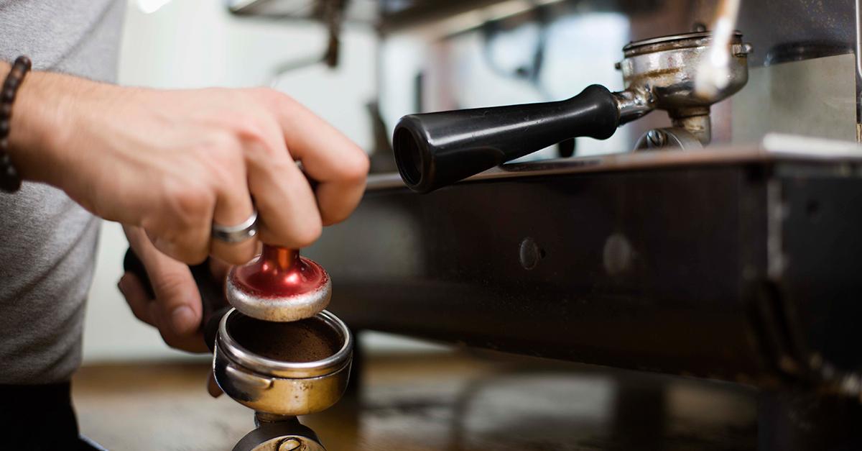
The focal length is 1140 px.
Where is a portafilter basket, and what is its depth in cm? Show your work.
Position in the image: (284, 363)
Edge pixels: (212, 360), (349, 365)
Span in the image = sqrt((349 - 212)**2 + (365 - 360)**2) = 137 px
True span ~ 7.0 cm
Depth = focal length * true span / span in the image = 1140 * 7.0 / 137 = 58.2 cm
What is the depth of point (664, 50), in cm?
65.5
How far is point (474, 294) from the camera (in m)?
0.69
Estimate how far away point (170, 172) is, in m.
0.53
